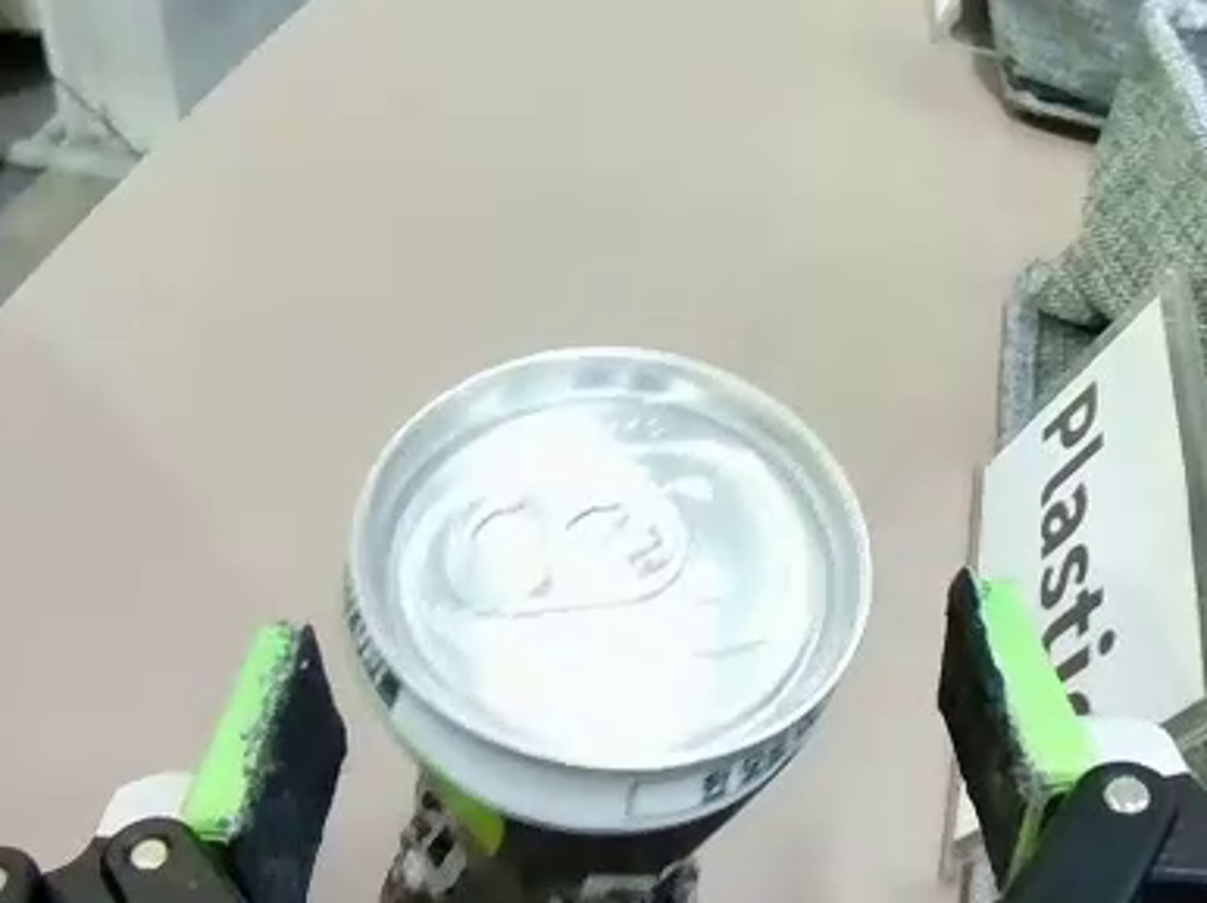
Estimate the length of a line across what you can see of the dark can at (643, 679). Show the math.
Physical span ≈ 4.4 cm
Edge pixels: (376, 688), (838, 673)
Span in pixels = sqrt((838 - 376)^2 + (688 - 673)^2) = 462 px
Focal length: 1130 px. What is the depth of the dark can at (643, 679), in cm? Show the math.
Depth = focal length * physical span / span in pixels = 1130 * 4.4 / 462 = 10.8 cm
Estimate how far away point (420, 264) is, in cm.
34.7
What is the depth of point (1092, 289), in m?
0.29
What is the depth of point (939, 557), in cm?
27.1
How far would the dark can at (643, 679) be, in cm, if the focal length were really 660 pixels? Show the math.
Depth = focal length * physical span / span in pixels = 660 * 4.4 / 462 = 6.3 cm
